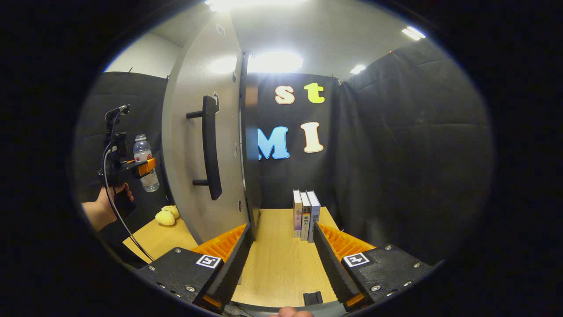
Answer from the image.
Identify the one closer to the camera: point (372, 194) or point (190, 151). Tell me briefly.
Point (190, 151), it seems.
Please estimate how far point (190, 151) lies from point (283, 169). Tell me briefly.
Close to 87.1 cm.
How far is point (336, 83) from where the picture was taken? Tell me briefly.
108.5 cm, roughly.
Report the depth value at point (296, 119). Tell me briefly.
104.8 cm, roughly.
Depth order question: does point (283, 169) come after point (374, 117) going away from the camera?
Yes
